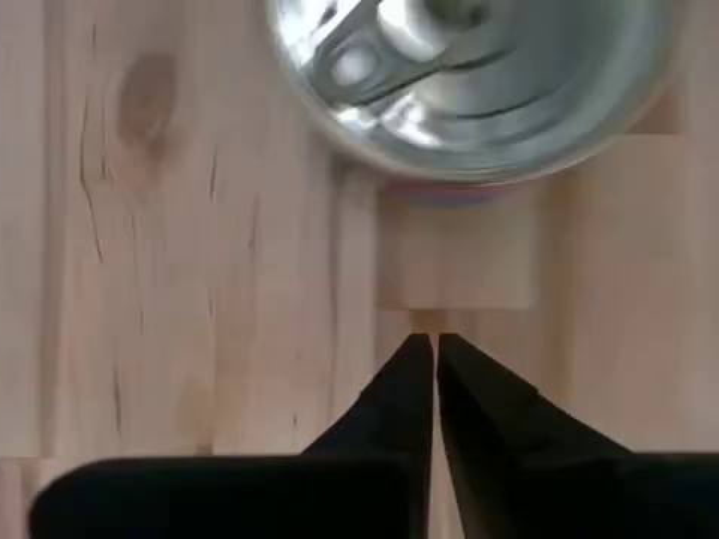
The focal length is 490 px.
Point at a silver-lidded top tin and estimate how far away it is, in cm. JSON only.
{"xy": [472, 92], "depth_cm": 13.9}
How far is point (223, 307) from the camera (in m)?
0.14
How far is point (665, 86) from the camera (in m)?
0.14
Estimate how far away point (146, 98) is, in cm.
14.2
